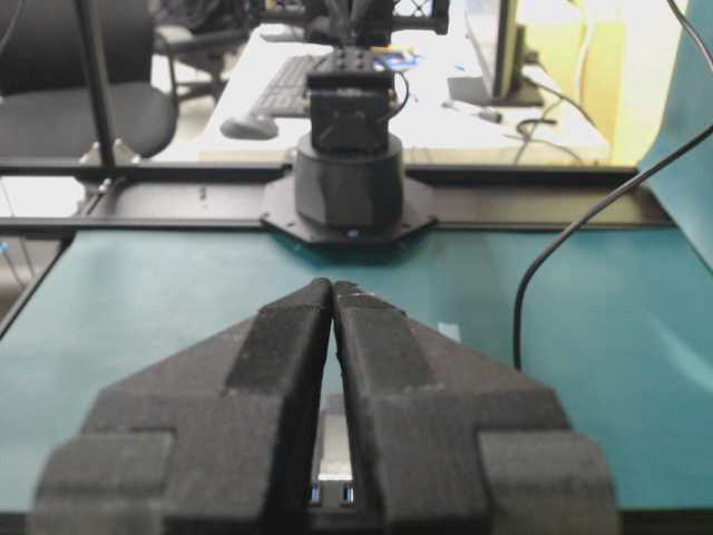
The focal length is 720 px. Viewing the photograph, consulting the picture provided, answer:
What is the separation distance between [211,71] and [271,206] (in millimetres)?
2550

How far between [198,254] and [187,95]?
2663 mm

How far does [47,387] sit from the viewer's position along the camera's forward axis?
0.575 m

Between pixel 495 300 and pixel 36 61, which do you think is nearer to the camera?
pixel 495 300

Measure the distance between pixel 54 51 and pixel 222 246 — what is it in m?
1.546

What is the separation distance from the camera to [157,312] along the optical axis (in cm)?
67.0

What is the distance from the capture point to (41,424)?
53.9cm

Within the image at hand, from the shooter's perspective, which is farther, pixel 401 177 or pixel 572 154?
pixel 572 154

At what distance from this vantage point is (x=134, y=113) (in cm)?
191.9

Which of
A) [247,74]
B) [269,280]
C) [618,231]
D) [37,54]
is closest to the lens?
[269,280]

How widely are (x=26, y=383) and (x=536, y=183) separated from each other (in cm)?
66.2

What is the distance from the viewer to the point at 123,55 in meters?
1.999

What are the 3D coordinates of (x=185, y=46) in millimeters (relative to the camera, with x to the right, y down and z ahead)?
(-693, -956, 3010)

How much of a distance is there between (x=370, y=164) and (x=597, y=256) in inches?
10.74

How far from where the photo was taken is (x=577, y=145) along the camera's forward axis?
111.1cm

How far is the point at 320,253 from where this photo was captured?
0.775 meters

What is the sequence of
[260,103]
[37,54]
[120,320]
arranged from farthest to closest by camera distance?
[37,54] → [260,103] → [120,320]

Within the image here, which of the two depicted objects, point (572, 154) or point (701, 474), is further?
point (572, 154)

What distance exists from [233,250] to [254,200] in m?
0.131

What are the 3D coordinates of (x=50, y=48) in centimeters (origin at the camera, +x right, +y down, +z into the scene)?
(-84.2, -63.6, 201.9)

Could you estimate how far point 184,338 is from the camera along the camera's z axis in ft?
2.087

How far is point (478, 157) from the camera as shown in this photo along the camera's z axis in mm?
1099

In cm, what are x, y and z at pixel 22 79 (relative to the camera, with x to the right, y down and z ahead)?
(-92.9, -55.5, 204.1)
